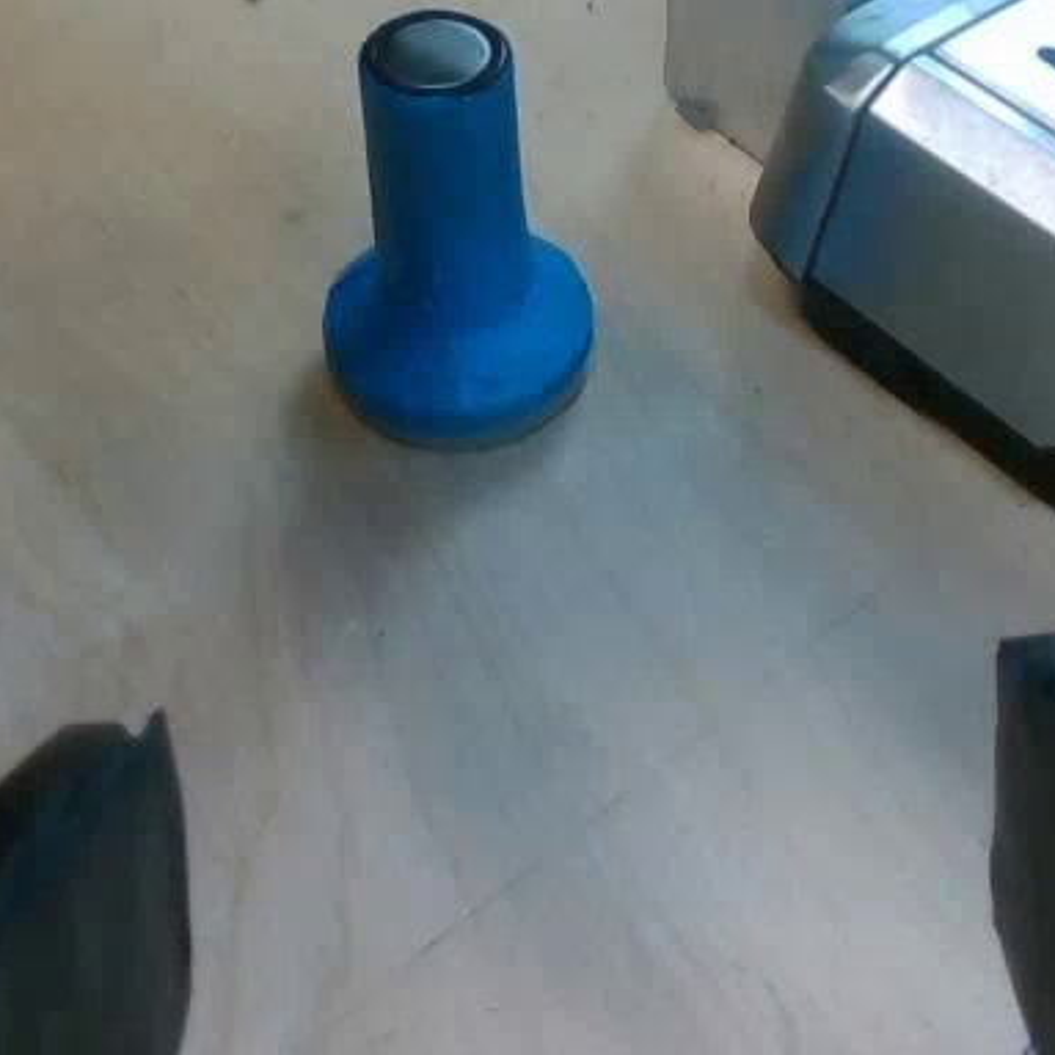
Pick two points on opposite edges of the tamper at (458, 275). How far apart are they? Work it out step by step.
True size ≈ 7.6 cm
Edges: (458, 12), (458, 447)
Size in the image = 447 - 12 = 435 px
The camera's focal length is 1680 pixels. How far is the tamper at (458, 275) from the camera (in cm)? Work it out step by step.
Distance from the camera = focal length · true size / size in the image = 1680 · 7.6 / 435 = 29.4 cm
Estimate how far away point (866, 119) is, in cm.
28.8
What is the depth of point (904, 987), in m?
0.239
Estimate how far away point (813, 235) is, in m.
0.304
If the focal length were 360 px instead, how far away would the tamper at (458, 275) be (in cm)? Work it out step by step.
Distance from the camera = focal length · true size / size in the image = 360 · 7.6 / 435 = 6.3 cm
